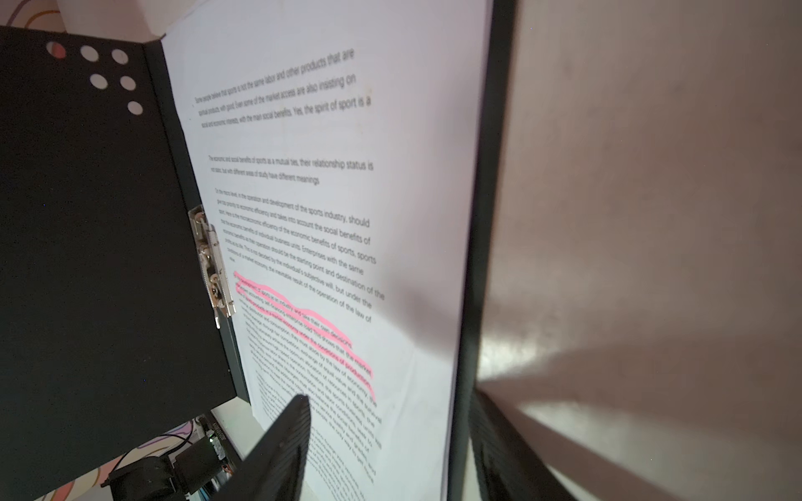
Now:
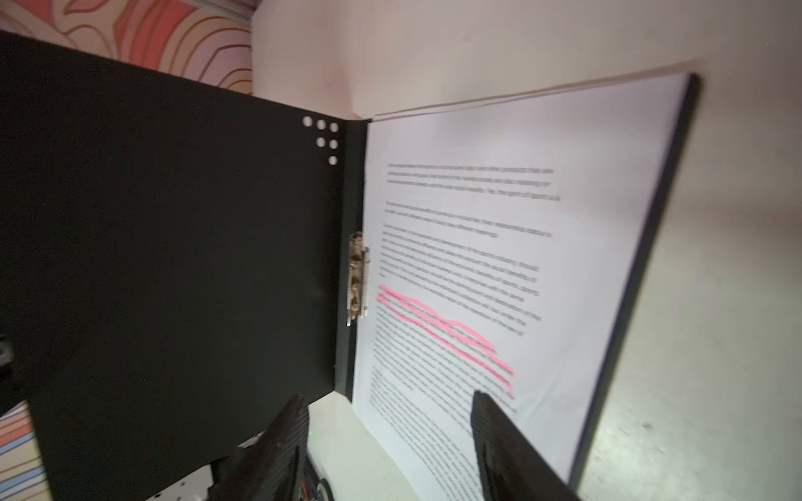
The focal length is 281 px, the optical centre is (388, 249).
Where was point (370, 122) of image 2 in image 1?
[163, 38]
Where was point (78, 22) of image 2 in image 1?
out of view
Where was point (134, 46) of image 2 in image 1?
out of view
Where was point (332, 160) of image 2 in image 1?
[135, 108]
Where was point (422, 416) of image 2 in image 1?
hidden
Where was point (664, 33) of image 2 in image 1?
out of view
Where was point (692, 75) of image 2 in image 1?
out of view
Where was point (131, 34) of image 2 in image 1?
out of view
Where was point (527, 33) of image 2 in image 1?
out of view
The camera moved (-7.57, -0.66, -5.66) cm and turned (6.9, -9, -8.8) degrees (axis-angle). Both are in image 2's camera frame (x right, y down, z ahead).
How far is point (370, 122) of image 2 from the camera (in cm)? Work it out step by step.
In image 1: (163, 38)
Lens distortion: small, but non-square pixels can throw off triangulation
Depth: about 27.1 cm
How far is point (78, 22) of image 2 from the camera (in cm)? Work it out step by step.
In image 1: out of view, so can't triangulate
Depth: about 46.7 cm
